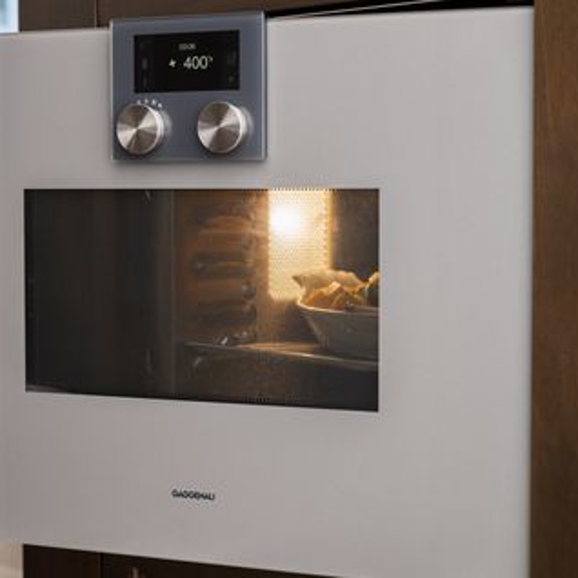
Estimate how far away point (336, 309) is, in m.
1.08
